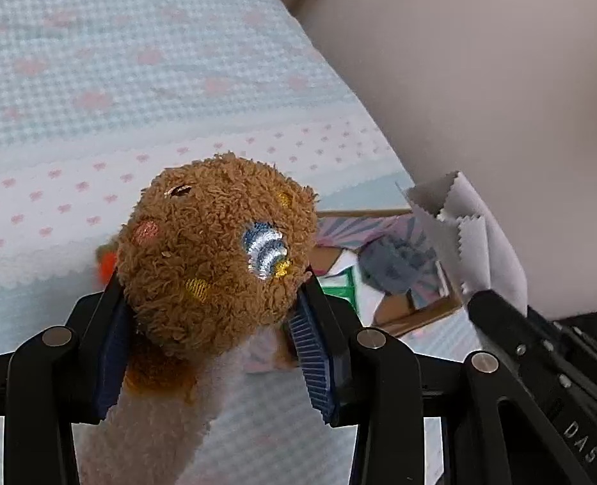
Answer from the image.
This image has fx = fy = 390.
Q: please estimate depth for point <372, 482>
Measure in meters.
A: Around 0.054 m
Q: Need the farther of point <331, 126> and point <306, 303> from the camera.
A: Point <331, 126>
Q: In this picture, how far from the camera is point <221, 322>? Measure in meters.
A: Around 0.096 m
Q: Under 0.3 m from the camera, point <342, 252>?
A: No
